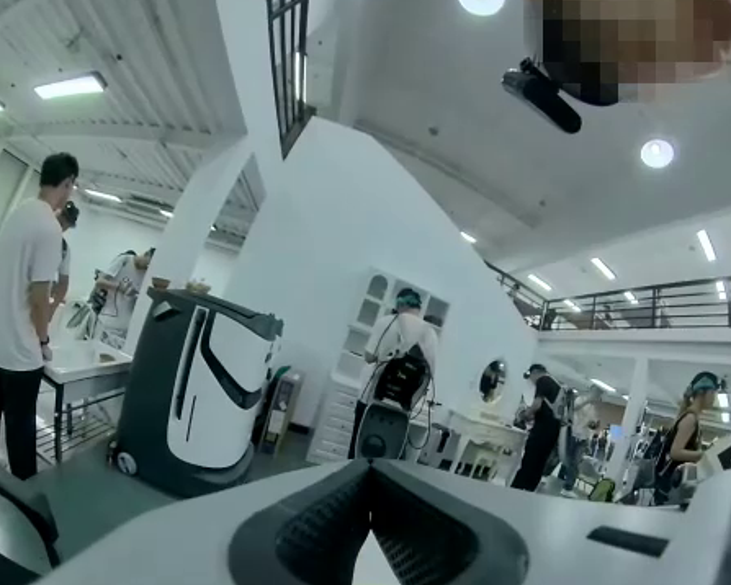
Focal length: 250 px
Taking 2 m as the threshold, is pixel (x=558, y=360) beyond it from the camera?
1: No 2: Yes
2

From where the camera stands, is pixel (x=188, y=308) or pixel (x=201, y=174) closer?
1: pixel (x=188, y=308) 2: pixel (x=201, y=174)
1

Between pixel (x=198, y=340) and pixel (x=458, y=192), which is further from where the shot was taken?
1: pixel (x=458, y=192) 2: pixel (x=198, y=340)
1

